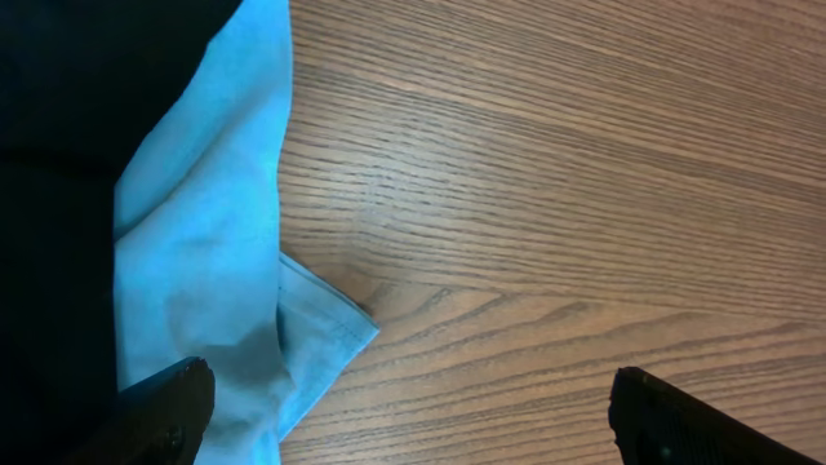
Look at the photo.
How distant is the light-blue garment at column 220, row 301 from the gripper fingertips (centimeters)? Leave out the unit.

10.4

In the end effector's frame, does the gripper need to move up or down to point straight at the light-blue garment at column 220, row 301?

down

